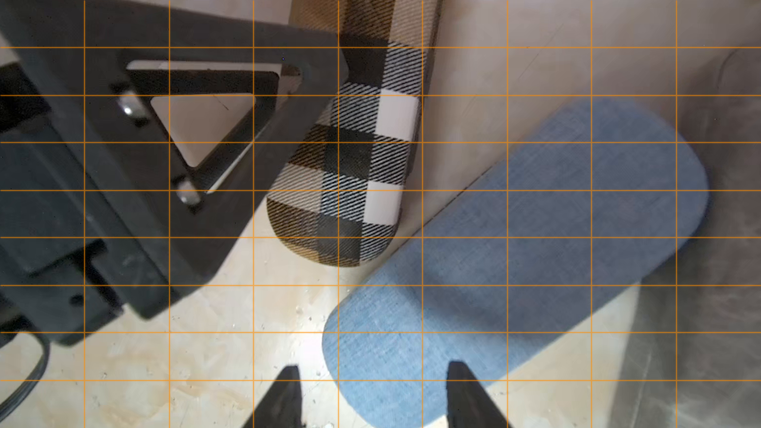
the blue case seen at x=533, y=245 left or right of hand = Right
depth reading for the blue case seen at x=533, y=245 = 0.117 m
